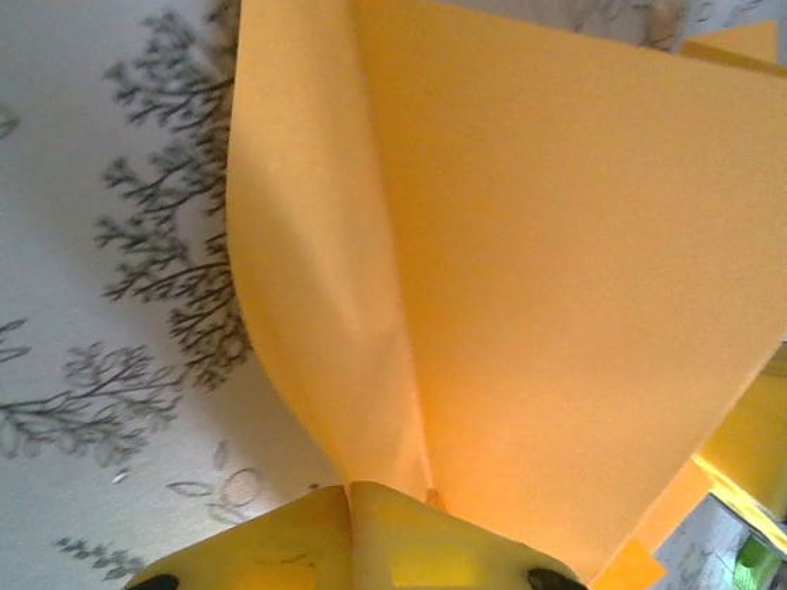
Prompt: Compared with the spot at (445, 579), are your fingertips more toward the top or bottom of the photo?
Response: top

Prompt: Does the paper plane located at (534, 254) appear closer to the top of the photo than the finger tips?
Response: yes

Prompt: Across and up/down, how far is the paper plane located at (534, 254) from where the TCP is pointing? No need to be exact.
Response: right by 3 cm, up by 4 cm

